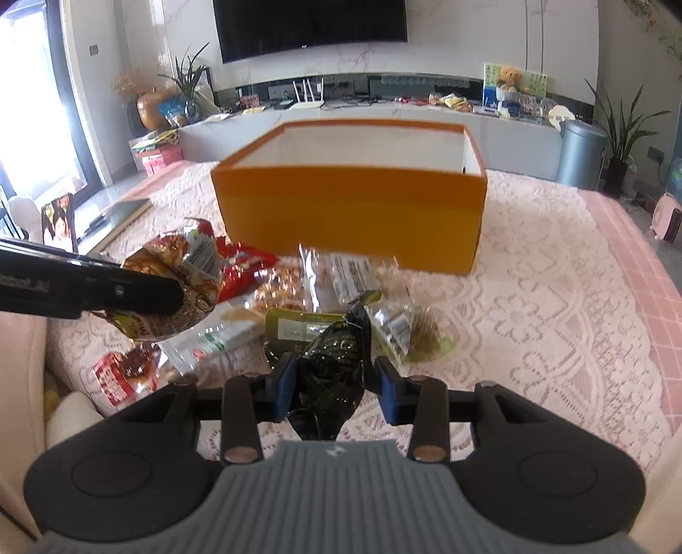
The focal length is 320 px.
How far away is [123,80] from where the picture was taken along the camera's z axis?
171.7 centimetres

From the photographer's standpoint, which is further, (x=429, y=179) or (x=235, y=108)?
(x=235, y=108)

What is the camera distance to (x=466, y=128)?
0.39 metres

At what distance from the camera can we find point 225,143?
1914 mm

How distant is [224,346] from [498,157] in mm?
1769

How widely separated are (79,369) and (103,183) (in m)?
2.78

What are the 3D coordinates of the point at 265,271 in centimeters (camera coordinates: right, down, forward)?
(-7.4, -1.6, 32.2)

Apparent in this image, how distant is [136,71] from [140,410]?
116.97 inches

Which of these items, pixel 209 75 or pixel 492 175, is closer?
pixel 492 175

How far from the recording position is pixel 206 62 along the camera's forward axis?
1.74m

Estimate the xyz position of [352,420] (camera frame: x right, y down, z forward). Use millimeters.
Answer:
(11, 101, 227)

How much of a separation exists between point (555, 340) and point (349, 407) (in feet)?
0.80

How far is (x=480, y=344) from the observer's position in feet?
0.87

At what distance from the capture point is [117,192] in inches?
78.98

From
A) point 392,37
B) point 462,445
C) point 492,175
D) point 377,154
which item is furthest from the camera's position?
point 392,37

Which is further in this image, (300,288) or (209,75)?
(209,75)

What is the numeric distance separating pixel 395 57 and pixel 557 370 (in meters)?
1.92

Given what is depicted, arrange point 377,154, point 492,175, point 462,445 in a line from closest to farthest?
1. point 462,445
2. point 377,154
3. point 492,175

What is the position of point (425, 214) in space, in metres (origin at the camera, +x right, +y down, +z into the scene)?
(0.085, -0.071, 0.295)

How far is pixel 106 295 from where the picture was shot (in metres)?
0.10

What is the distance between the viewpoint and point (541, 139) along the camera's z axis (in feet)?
4.36

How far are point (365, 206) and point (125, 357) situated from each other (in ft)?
0.94

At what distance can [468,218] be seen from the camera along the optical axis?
11.22 inches
